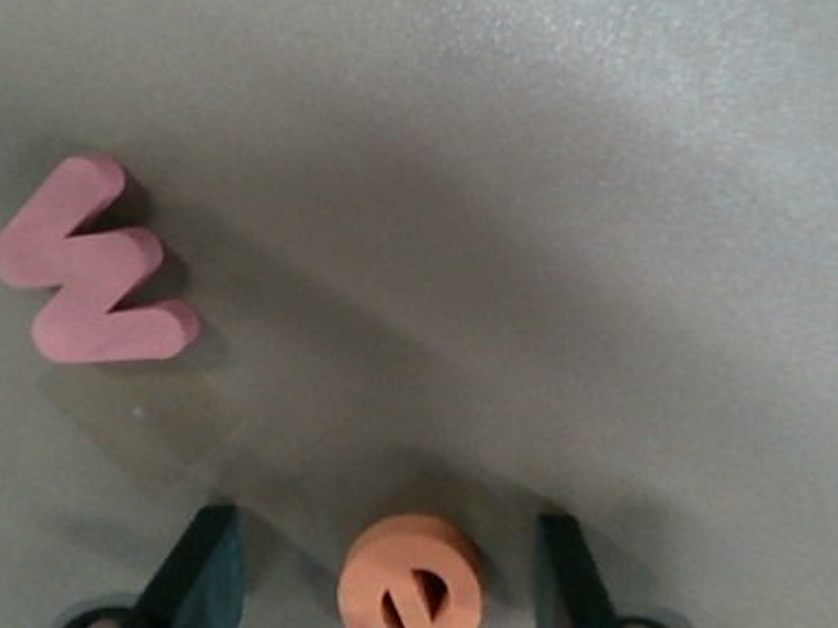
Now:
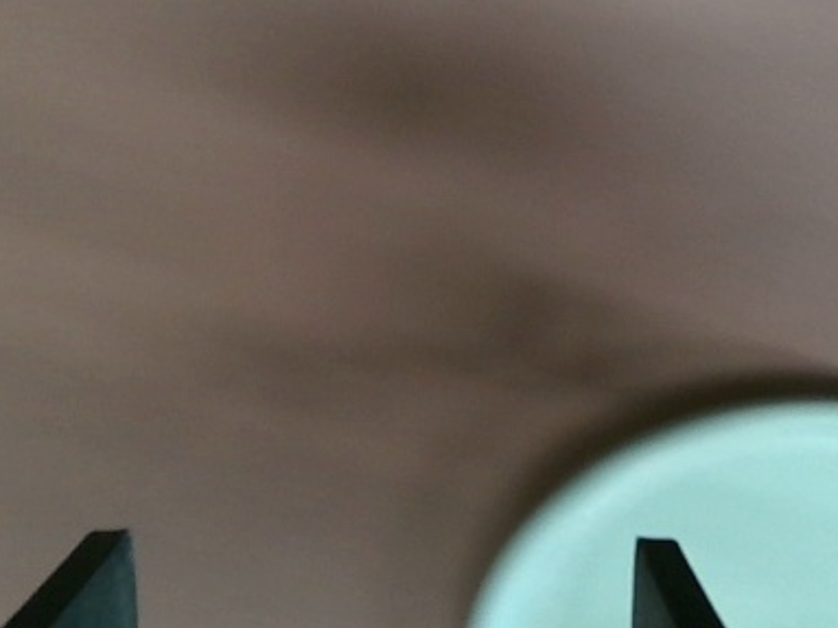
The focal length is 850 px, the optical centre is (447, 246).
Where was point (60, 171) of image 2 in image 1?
[578, 460]
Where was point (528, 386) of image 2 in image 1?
out of view
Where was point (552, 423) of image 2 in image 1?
out of view
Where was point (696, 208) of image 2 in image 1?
out of view
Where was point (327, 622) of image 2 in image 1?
out of view
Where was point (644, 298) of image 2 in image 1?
out of view
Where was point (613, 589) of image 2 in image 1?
out of view
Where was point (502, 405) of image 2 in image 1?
out of view
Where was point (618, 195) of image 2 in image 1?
out of view
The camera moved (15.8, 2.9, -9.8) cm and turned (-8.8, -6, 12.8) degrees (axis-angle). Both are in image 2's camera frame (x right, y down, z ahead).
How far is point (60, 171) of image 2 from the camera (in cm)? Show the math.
Match in image 1: (578, 460)
Lens distortion: small
Without the rotation = (578, 460) rotated by (8.8, 6, -12.8) degrees = (696, 286)
Shift in x = 696 - 60 = 636 px
Pixels from centre = 696 - 447 = 249 px
Depth = (focal length * move right - pixels from centre * move ahead) / shift = (850 * 15.8 - 249 * (-9.8)) / 636 = (13430 - (-2440.2)) / 636 = 15870.2 / 636 = 25.0 cm
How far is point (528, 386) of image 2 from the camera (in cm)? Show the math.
Match in image 1: out of view, so can't triangulate
Depth by eye ~ 25.9 cm
